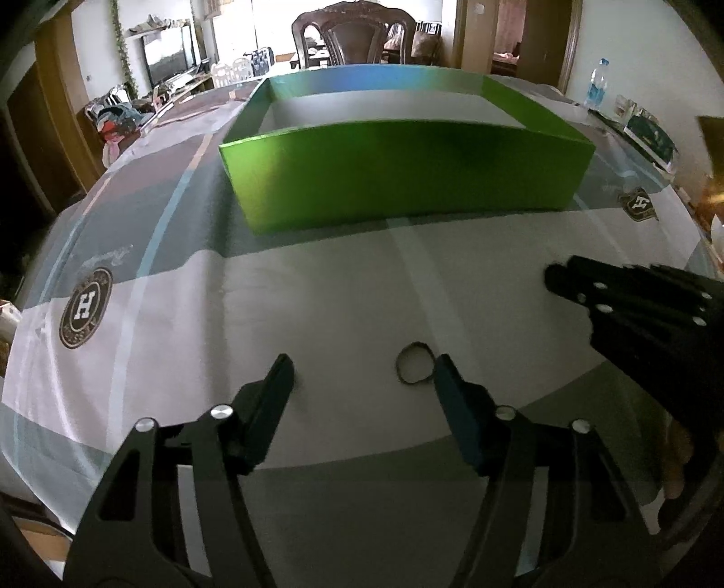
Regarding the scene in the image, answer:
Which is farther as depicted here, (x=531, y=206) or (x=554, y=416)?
(x=531, y=206)

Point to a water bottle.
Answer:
(596, 88)

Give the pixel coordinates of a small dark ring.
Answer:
(414, 363)

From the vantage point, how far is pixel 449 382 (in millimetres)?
96

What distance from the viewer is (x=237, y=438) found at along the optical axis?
65 mm

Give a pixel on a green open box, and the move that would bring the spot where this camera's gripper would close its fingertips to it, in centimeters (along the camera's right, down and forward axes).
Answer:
(403, 177), offset (2.5, -10.1, 2.6)

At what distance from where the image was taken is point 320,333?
0.137 meters

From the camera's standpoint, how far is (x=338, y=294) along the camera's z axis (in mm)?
150

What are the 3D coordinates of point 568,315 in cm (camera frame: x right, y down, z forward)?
(12.9, 1.8, 13.8)

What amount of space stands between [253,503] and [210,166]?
0.965ft

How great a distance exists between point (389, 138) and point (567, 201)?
17.5 cm

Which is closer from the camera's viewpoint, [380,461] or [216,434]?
[216,434]

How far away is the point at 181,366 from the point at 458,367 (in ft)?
0.471

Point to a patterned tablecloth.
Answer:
(181,317)

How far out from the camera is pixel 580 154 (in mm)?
146

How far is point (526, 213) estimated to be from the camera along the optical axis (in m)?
0.193

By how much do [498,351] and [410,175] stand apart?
0.367 ft

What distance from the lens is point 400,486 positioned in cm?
9.3

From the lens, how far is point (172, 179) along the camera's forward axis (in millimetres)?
240

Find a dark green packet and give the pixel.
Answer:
[652,136]

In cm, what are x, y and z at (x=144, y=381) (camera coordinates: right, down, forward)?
(-12.4, 5.4, 11.7)

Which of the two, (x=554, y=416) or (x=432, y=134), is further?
(x=432, y=134)
